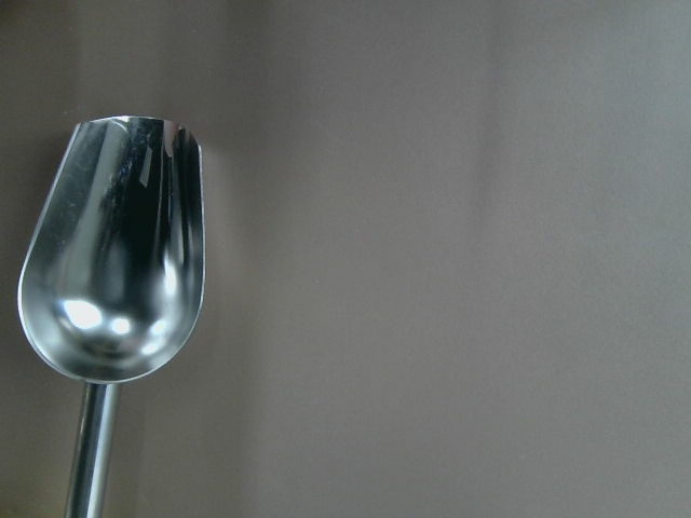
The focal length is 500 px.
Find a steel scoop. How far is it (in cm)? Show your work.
Pixel: (111, 281)
Edges: (111, 118), (111, 437)
Apparent size = 437 - 118 = 319 px
Actual size ≈ 18.0 cm
Depth = focal length · actual size / apparent size = 500 · 18.0 / 319 = 28.2 cm
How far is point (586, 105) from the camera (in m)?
0.299
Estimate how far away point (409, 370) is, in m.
0.320
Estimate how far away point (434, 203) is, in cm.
30.6
